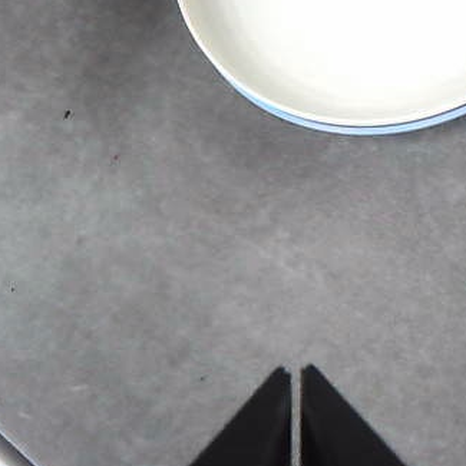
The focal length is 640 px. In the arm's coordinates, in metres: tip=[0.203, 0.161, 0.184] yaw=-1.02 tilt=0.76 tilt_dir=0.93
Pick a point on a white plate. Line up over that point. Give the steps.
White plate: pixel (359, 12)
Where the gripper would land: (419, 421)
Gap right in the image ≈ -0.016 m
Gap up in the image ≈ 0.190 m
Image right, in the arm's axes = (cos(yaw), sin(yaw)) = (cos(-1.02), sin(-1.02)) = (0.523, -0.852)
Image up, in the arm's axes = (-sin(yaw), cos(yaw)) = (0.852, 0.523)
Move = gap right × image right + gap up × image up = -0.016 × (0.523, -0.852) + 0.190 × (0.852, 0.523) = (0.154, 0.113) m
Goal = tip + move = (0.203, 0.161) + (0.154, 0.113) = (0.357, 0.274) m
Distance to move = √(0.154² + 0.113²) = 0.191 m
Lined up to begin with (within 0.02 m)? 0.191 ≥ 0.02, so no
